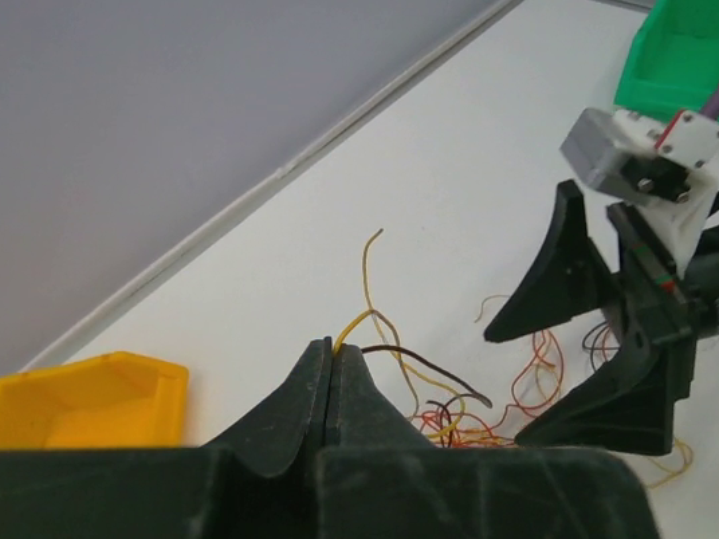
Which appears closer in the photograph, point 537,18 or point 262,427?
point 262,427

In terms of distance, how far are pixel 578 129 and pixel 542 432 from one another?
161 mm

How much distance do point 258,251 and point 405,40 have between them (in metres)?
0.379

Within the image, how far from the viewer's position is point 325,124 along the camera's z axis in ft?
2.433

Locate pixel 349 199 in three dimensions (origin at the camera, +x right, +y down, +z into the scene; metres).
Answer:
(-0.012, -0.085, 0.647)

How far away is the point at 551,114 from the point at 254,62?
364mm

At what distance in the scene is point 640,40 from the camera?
57.6 cm

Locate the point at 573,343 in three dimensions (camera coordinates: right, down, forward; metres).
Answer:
(0.192, 0.067, 0.468)

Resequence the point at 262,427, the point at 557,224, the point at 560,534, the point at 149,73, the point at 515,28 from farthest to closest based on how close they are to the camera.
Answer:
1. the point at 515,28
2. the point at 149,73
3. the point at 557,224
4. the point at 262,427
5. the point at 560,534

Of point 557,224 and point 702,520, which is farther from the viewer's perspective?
point 702,520

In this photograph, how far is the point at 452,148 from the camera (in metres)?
0.657

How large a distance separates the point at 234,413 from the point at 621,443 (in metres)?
0.353

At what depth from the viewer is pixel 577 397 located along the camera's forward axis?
0.895 ft

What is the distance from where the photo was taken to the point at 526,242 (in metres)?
0.546

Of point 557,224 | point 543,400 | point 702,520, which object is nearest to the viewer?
point 557,224

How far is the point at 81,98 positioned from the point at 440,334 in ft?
1.381

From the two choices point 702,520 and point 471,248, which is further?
point 471,248

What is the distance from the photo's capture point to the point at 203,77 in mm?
590

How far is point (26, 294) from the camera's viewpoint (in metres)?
0.582

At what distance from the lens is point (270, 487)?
42 millimetres

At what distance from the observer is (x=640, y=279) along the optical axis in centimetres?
25.4

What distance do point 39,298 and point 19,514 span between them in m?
0.663

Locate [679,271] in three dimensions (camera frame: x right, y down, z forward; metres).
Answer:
(0.151, 0.001, 0.246)
